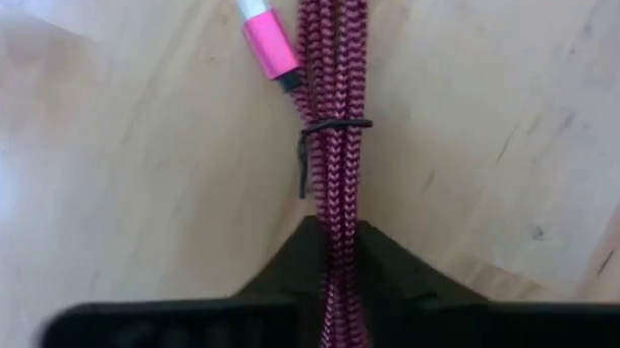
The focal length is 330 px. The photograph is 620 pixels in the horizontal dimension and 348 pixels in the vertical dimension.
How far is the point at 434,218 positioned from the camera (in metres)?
0.11

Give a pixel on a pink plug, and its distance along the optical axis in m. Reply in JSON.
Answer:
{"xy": [268, 41], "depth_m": 0.092}

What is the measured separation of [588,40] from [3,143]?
19.3cm

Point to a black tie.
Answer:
(333,124)

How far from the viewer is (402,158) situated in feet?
0.35

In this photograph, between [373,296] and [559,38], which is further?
[559,38]

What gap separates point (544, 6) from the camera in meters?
0.10

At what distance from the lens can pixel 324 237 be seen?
93 mm

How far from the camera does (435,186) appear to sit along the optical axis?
0.11 metres

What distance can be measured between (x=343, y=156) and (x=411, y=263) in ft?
0.11

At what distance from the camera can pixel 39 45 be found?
4.27 inches

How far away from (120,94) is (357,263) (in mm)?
93

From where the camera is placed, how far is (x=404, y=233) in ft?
0.35

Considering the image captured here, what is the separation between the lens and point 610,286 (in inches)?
4.16

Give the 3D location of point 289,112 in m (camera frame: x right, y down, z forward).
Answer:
(-0.007, -0.020, 0.106)

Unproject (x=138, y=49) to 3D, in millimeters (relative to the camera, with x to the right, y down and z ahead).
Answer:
(-56, -41, 107)

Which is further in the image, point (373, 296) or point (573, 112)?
point (573, 112)

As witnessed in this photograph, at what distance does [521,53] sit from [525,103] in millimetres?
15

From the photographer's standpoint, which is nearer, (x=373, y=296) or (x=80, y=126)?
(x=373, y=296)
